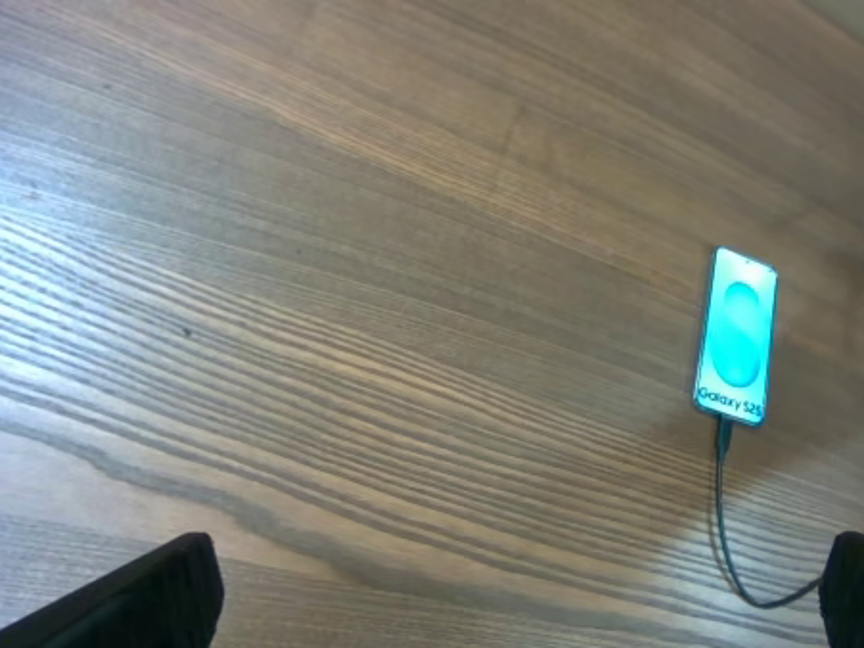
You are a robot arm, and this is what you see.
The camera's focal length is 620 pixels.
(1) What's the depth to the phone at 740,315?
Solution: 533 mm
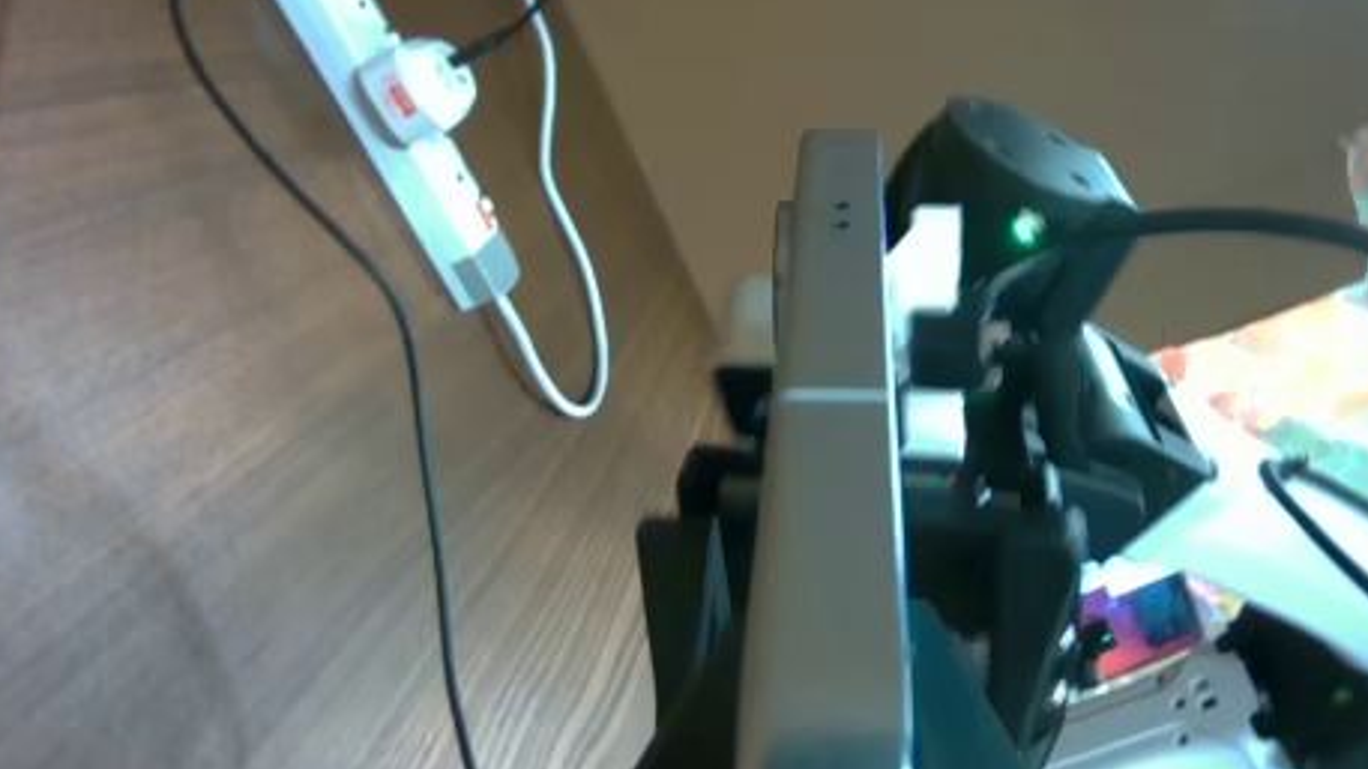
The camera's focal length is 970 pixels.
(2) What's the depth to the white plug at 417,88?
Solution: 500 mm
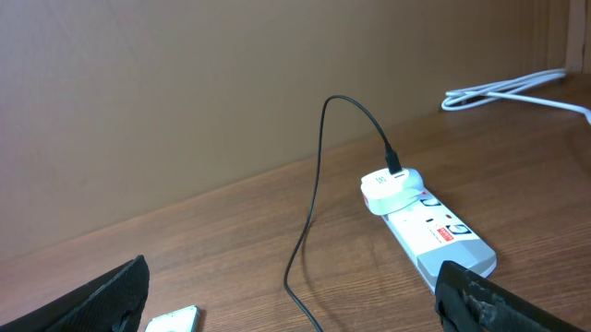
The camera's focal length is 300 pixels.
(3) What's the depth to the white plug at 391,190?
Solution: 339 mm
